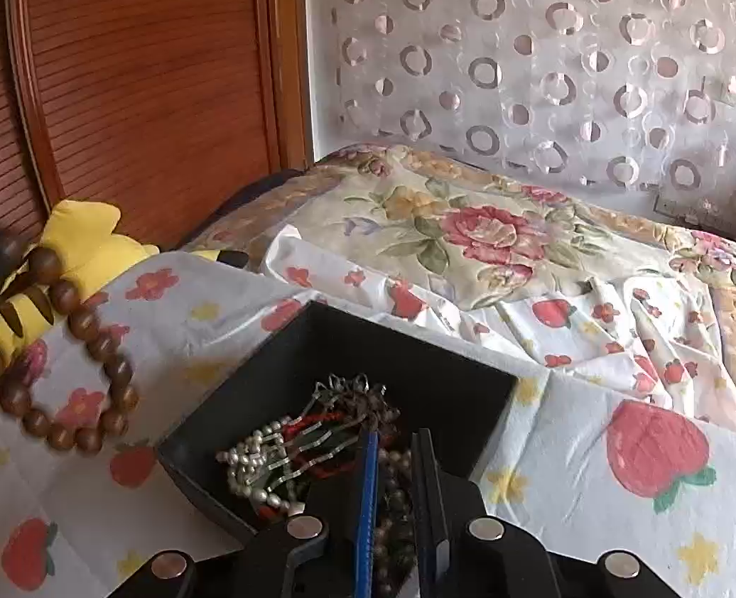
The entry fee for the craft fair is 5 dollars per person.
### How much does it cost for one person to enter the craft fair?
It costs 5 dollars for one person to enter the craft fair.

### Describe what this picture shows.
A gripper reaches over an open dark box of beaded jewelry on a fruit-and-flower print cloth, with a floral bed cover, a patterned curtain and reddish-brown slatted wood behind it.

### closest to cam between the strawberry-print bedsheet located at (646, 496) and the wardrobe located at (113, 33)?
The strawberry-print bedsheet

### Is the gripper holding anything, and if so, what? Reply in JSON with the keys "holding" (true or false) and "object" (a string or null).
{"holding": false, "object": null}

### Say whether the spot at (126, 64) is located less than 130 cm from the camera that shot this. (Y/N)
Y

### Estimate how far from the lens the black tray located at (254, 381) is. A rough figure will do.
Around 23 cm

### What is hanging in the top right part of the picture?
It is a pale, sheer curtain patterned with rings and dots.

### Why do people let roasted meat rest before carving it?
Resting helps the meat keep more of its juices when it is cut.

